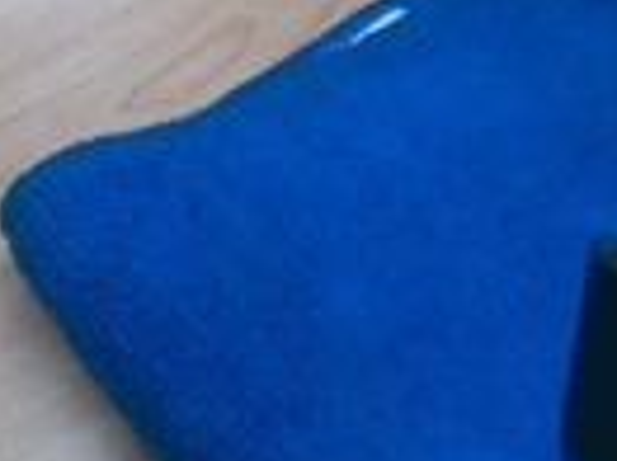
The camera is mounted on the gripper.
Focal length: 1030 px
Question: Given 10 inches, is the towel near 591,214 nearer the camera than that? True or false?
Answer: true

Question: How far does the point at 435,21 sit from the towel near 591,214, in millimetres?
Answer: 50 millimetres

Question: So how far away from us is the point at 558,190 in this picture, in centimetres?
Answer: 20.4 centimetres

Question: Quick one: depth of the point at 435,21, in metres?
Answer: 0.219 metres

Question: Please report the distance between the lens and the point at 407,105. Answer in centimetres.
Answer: 20.7 centimetres

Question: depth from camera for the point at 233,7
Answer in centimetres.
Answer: 21.7 centimetres

